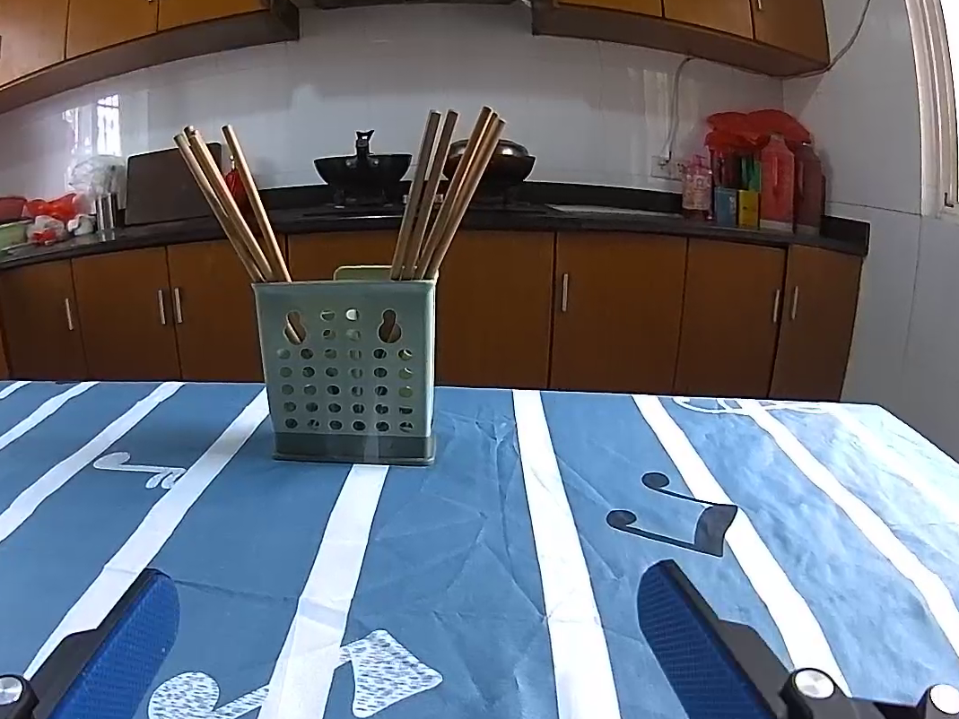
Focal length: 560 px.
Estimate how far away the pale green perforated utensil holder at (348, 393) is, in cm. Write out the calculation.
True size ≈ 12.8 cm
Edges: (263, 365), (433, 365)
Size in pixels = 433 - 263 = 170 px
Depth = focal length × true size / size in pixels = 560 × 12.8 / 170 = 42.2 cm
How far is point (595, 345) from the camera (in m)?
1.572
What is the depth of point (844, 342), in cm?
150.1
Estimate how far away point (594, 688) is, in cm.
22.2
